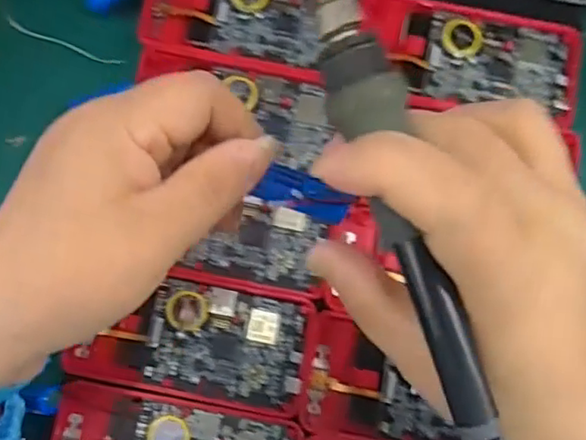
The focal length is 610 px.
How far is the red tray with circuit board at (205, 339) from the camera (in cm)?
31.6
